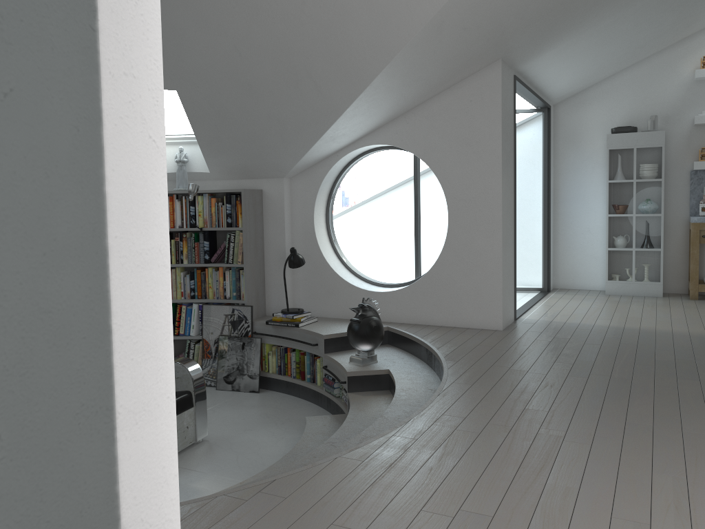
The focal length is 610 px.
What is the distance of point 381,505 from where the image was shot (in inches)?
93.2

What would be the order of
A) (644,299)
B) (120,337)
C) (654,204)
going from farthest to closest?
(654,204) → (644,299) → (120,337)

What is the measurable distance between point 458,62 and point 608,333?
270 cm

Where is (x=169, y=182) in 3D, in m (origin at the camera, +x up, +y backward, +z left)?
(0.70, -6.72, 2.01)

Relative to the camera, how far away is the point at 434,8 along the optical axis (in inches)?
158

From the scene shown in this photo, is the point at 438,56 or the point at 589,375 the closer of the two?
the point at 589,375

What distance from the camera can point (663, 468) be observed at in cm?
266

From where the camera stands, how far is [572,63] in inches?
257

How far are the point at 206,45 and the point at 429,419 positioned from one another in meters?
3.35

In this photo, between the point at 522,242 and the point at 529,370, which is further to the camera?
the point at 522,242

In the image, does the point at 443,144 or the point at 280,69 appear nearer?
the point at 280,69

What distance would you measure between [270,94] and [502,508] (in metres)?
3.89

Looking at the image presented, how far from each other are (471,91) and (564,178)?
3.13m

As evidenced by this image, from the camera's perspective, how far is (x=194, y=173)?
6.59 m

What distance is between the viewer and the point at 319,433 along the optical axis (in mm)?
4543

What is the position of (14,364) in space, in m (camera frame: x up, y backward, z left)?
(-0.19, -0.97, 0.53)

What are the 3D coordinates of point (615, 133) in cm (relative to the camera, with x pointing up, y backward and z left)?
(137, -747, -322)

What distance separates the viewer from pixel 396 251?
26382mm

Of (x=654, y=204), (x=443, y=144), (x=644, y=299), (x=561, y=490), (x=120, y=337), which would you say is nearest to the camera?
(x=120, y=337)

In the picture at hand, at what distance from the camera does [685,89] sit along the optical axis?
744cm

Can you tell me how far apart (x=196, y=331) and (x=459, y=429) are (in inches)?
159

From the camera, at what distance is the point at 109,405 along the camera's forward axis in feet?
3.72

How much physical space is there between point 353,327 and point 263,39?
2.40m
